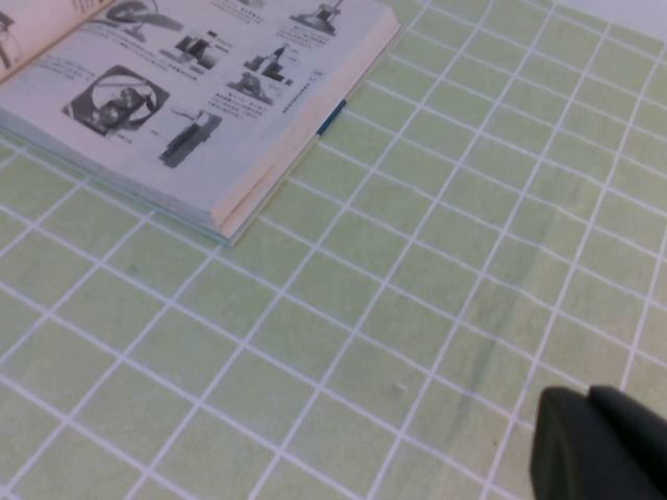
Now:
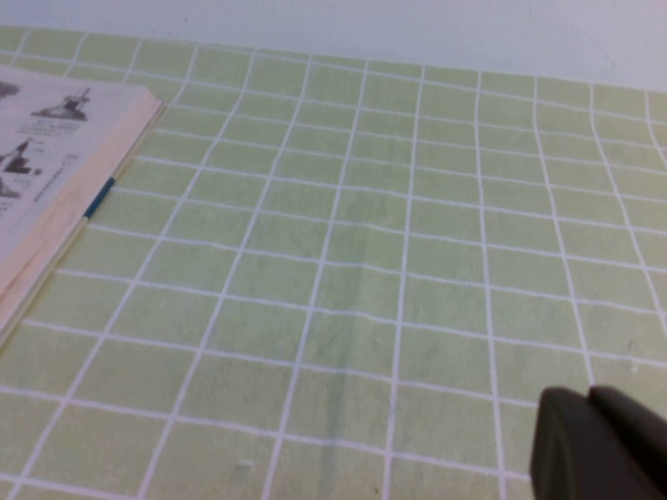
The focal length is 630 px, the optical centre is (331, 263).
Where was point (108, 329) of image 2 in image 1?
[320, 243]
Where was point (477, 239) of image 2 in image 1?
[656, 250]
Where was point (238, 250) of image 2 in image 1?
[433, 200]
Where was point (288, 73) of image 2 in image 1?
[526, 17]
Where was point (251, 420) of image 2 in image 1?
[412, 354]
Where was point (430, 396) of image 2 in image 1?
[562, 383]
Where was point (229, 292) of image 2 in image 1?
[418, 238]
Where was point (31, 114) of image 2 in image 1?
[290, 17]
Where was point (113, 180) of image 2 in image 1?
[344, 102]
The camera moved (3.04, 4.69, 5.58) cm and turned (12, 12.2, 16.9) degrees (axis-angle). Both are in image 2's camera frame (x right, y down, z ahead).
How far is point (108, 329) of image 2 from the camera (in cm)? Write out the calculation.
Match in image 1: (320, 243)
Lens distortion: small
Corrected for the turn = (320, 243) rotated by (-12, -12.2, -16.9) degrees = (198, 401)
Disparity in x = 198 - 108 = 90 px
Pixels from centre = 198 - 331 = -133 px
Depth = (focal length × move right - pixels from centre × move ahead) / disparity = (630 × 3.04 - (-133) × 5.58) / 90 = (1915.2 - (-742.14)) / 90 = 2657.34 / 90 = 29.5 cm
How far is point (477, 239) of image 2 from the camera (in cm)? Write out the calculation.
Match in image 1: (656, 250)
Lens distortion: small
Corrected for the turn = (656, 250) rotated by (-12, -12.2, -16.9) degrees = (505, 309)
Disparity in y = 309 - 239 = 70 px
Pixels from centre = 309 - 263 = 46 px
Depth = (focal length × move down - pixels from centre × move ahead) / disparity = (630 × 4.69 - 46 × 5.58) / 70 = (2954.7 - 256.68) / 70 = 2698.02 / 70 = 38.5 cm
